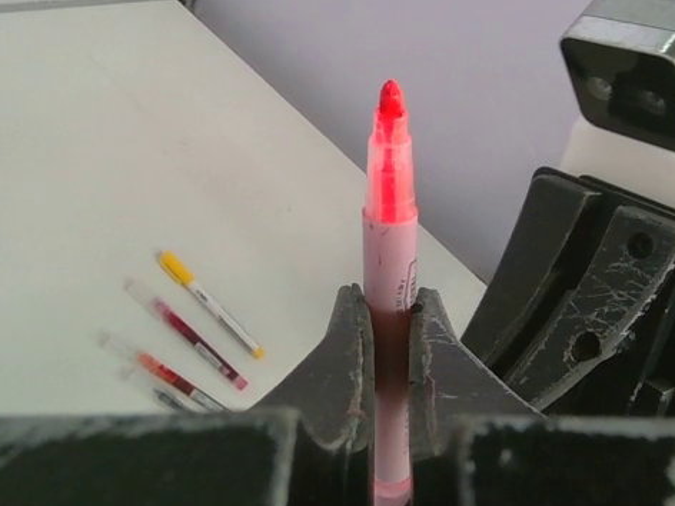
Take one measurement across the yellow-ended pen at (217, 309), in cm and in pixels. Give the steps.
Actual size ≈ 14.2 cm
Edge pixels: (161, 253), (262, 354)
Apparent size = √((262 − 161)² + (354 − 253)²) = 143 px
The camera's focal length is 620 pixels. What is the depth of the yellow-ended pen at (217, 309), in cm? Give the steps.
Depth = focal length × actual size / apparent size = 620 × 14.2 / 143 = 61.6 cm
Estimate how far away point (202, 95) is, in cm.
81.6
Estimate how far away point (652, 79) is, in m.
0.172
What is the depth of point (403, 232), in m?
0.116
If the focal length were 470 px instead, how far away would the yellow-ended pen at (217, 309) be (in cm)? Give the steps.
Depth = focal length × actual size / apparent size = 470 × 14.2 / 143 = 46.7 cm
